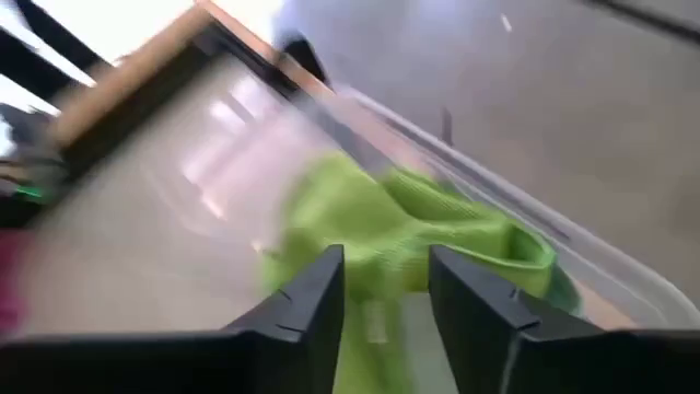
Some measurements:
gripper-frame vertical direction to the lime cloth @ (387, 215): down
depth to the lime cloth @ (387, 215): 202mm
